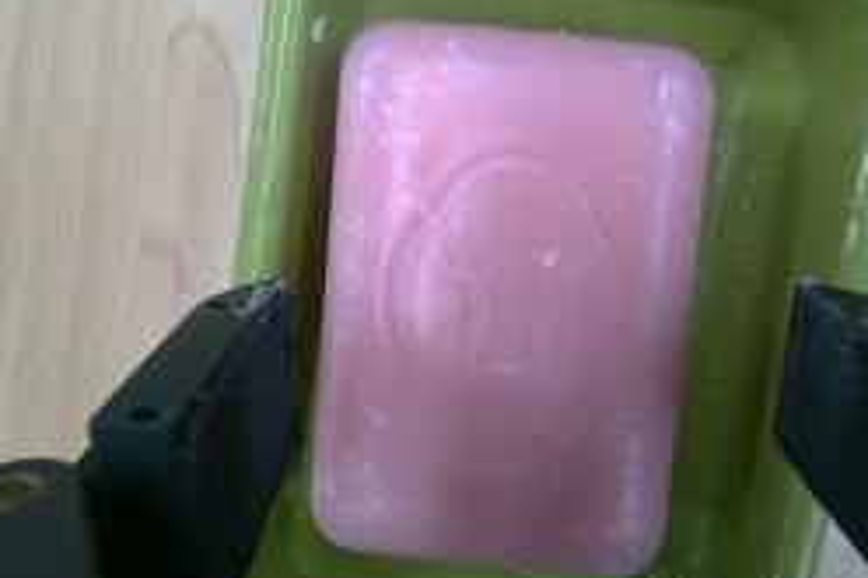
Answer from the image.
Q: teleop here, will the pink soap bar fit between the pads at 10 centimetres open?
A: Yes
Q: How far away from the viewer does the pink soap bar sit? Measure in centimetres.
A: 10.2 centimetres, roughly.
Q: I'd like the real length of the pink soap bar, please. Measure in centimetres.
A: About 7.4 centimetres, I think.
